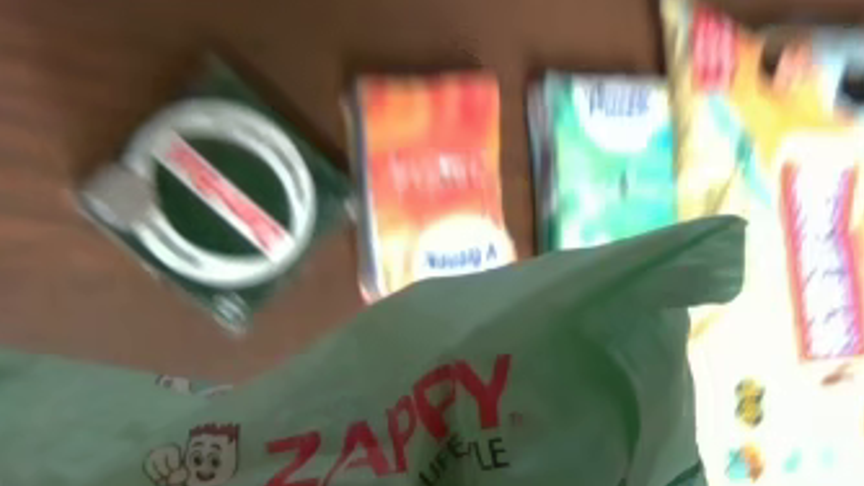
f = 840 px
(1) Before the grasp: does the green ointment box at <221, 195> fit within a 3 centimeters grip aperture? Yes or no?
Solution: no
